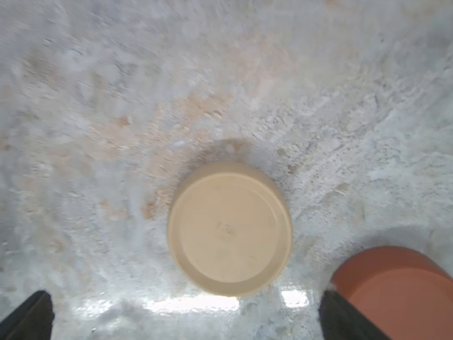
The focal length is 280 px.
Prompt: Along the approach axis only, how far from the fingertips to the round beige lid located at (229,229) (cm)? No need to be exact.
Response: 8 centimeters

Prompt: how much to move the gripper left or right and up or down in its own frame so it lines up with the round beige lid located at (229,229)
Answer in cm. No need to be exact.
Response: 2 centimeters to the right, then 4 centimeters down

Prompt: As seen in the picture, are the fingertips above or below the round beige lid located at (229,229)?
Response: below

